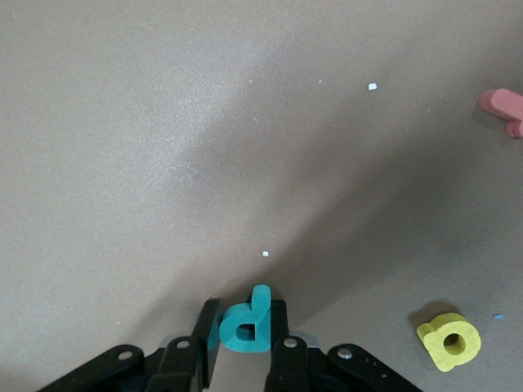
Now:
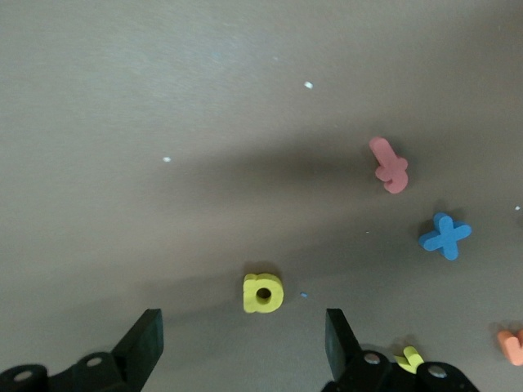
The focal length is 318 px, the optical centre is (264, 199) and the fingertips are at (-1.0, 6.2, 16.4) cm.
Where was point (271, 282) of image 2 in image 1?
[454, 323]
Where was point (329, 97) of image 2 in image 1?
[403, 84]
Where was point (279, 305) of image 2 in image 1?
[479, 346]
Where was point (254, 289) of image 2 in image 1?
[440, 342]
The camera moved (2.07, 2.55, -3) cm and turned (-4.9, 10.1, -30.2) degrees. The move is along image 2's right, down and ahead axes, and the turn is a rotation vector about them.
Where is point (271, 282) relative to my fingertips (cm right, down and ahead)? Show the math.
Match in image 1: (454, 323)
Lens distortion: small
Corrected for the turn = (454, 323) rotated by (4.9, -10.1, 30.2) degrees = (311, 344)
Parallax in y = 344 - 282 = 62 px
Pixels from centre = 344 - 199 = 145 px
Depth = (focal length · move down - pixels from centre · move ahead) / parallax = (318 · 2.55 - 145 · (-3)) / 62 = (810.9 - (-435)) / 62 = 1245.9 / 62 = 20.1 cm
Right of the camera = (x - centre x) · depth / focal length = (271 - 264) · 20.1 / 318 = 0.4 cm
Down from the camera = (y - centre y) · depth / focal length = (282 - 199) · 20.1 / 318 = 5.2 cm
From the fingertips = (right, down, depth) - fingertips = (0.4, 5.2, 20.1) - (-1.0, 6.2, 16.4) = (1.4, -1.0, 3.7) cm
Between the fingers? no
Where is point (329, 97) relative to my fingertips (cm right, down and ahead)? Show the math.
Match in image 1: (403, 84)
Lens distortion: small
Corrected for the turn = (403, 84) rotated by (4.9, -10.1, 30.2) degrees = (388, 132)
Parallax in x = 388 - 329 = 59 px
Pixels from centre = 388 - 264 = 124 px
Depth = (focal length · move right - pixels from centre · move ahead) / parallax = (318 · 2.07 - 124 · (-3)) / 59 = (658.26 - (-372)) / 59 = 1030.26 / 59 = 17.5 cm
Right of the camera = (x - centre x) · depth / focal length = (329 - 264) · 17.5 / 318 = 3.6 cm
Down from the camera = (y - centre y) · depth / focal length = (97 - 199) · 17.5 / 318 = -5.6 cm
From the fingertips = (right, down, depth) - fingertips = (3.6, -5.6, 17.5) - (-1.0, 6.2, 16.4) = (4.6, -11.8, 1.1) cm
Between the fingers? no
